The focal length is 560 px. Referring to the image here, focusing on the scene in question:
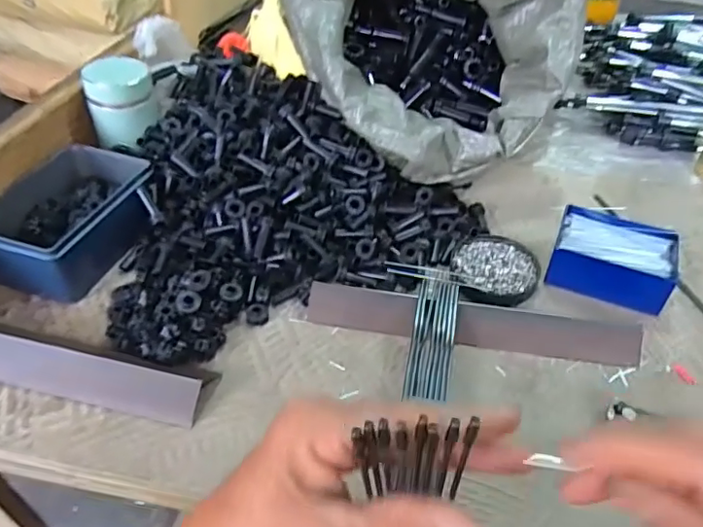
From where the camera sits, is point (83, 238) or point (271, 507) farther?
point (83, 238)

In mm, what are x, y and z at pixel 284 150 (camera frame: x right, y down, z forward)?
(-67, -114, 571)

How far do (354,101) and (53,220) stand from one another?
1.006 feet

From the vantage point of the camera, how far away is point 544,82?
0.583 metres

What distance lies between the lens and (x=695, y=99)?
733 mm

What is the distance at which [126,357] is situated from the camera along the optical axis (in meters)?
0.452

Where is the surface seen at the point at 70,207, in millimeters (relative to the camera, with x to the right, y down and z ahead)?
(-270, -54, 564)

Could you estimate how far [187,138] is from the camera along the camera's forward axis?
594 millimetres

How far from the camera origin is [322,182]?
55.4 cm

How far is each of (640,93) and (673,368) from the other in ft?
1.530

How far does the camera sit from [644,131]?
711 millimetres

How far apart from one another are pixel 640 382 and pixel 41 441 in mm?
460

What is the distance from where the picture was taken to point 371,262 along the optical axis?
0.526 meters

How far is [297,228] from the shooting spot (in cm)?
52.3

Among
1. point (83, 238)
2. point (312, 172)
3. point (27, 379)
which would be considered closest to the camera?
point (27, 379)

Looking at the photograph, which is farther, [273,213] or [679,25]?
[679,25]

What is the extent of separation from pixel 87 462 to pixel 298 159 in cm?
31.9

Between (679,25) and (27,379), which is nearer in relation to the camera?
(27,379)

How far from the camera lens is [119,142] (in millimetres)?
618

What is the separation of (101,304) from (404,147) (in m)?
0.316

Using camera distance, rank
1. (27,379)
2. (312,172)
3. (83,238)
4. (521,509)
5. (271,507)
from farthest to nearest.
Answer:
(312,172), (83,238), (27,379), (521,509), (271,507)

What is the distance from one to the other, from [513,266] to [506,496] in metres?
0.233

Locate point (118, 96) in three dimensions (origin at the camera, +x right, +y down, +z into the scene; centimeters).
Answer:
(-24.0, -17.2, 59.8)
